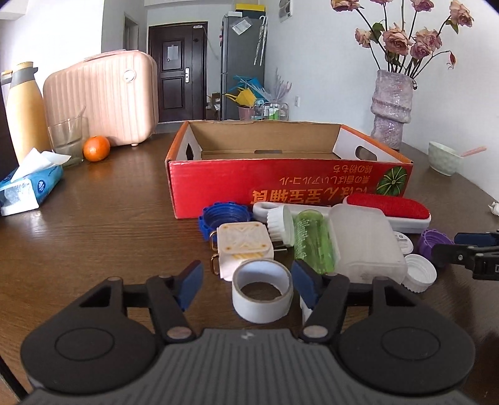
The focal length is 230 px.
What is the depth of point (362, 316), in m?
0.150
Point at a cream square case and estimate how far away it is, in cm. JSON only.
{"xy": [244, 245], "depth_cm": 17.9}
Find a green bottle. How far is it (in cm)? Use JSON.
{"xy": [313, 242], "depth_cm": 18.7}
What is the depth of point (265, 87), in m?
2.695
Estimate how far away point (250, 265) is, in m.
0.167
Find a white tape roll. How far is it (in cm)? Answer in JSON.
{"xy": [262, 294], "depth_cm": 17.6}
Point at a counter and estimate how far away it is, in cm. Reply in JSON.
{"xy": [94, 236], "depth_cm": 22.1}
